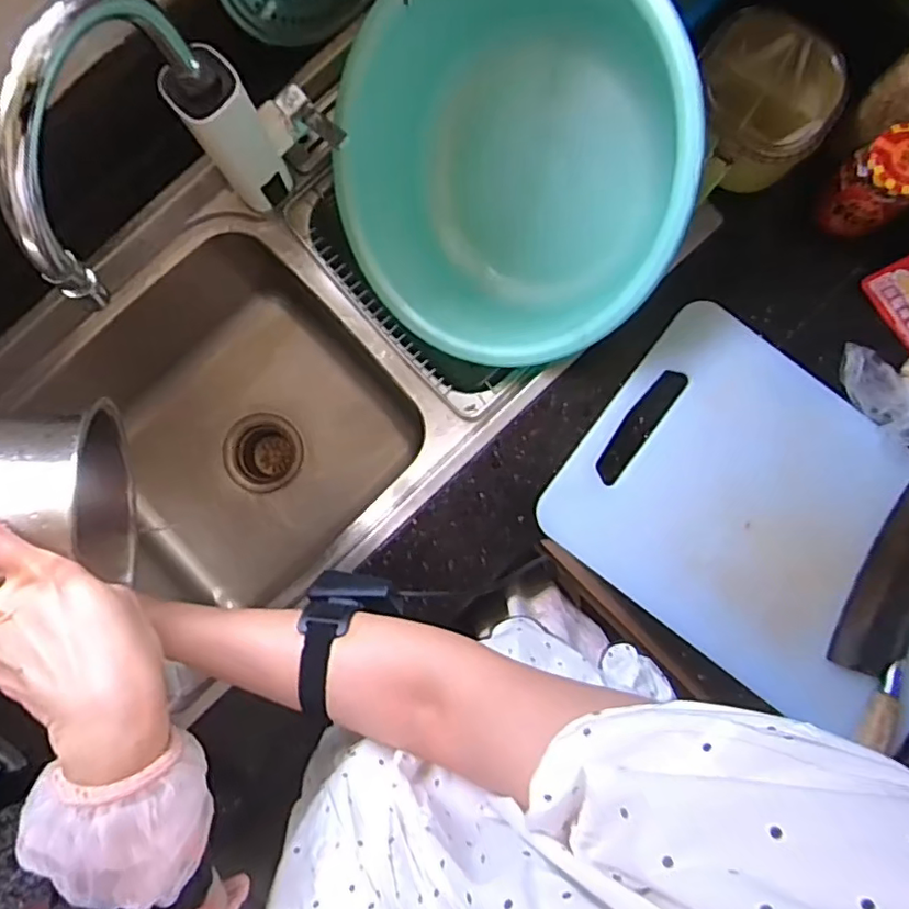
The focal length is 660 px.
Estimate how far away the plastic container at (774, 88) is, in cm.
66.7
